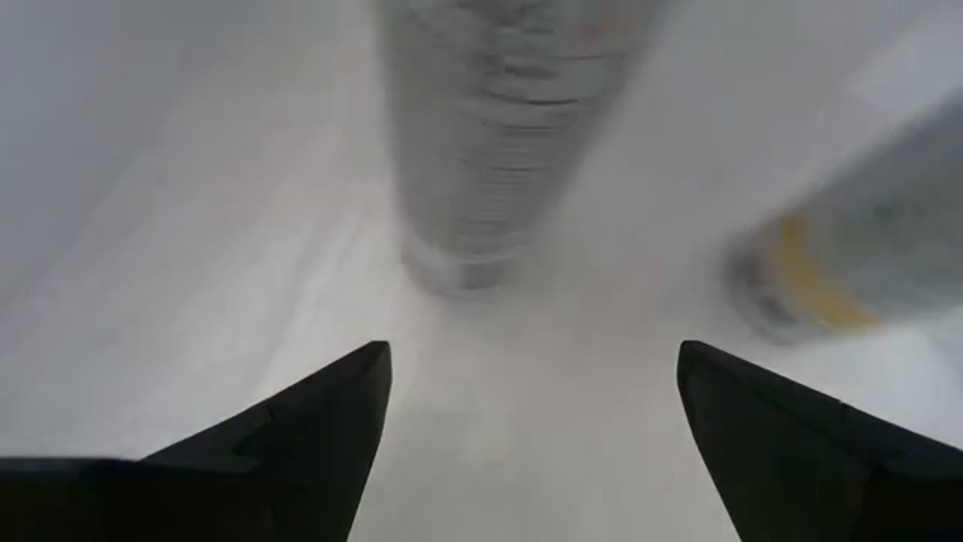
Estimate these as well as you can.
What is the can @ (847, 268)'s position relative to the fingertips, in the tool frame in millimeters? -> right: 108 mm / up: 4 mm / forward: 53 mm
